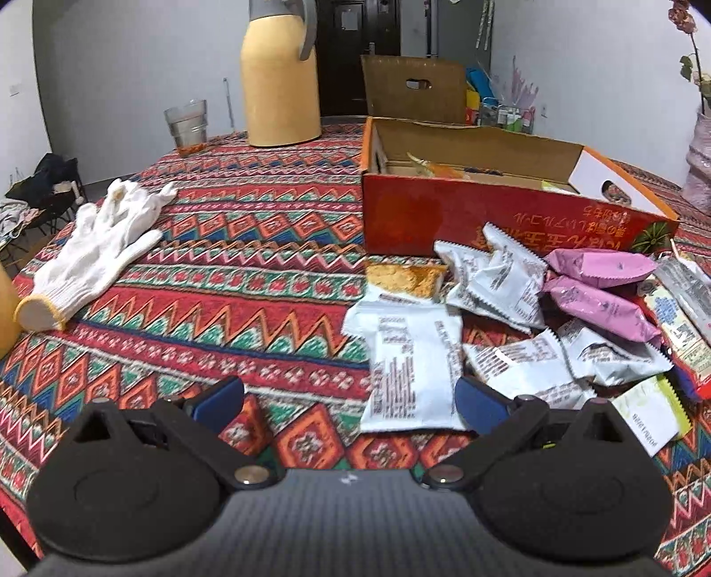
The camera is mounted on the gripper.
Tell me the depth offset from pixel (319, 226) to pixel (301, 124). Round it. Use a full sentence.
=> The distance from the camera to pixel (301, 124) exceeds that to pixel (319, 226) by 23 centimetres.
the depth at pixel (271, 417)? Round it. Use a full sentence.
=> Along the camera's viewing axis, pixel (271, 417) is 16 centimetres out.
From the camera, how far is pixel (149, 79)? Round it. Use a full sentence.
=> The camera sees pixel (149, 79) at a depth of 212 centimetres.
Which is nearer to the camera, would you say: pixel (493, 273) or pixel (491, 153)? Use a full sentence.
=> When pixel (493, 273) and pixel (491, 153) are compared by distance to the camera, the closer is pixel (493, 273).
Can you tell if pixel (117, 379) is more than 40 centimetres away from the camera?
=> No
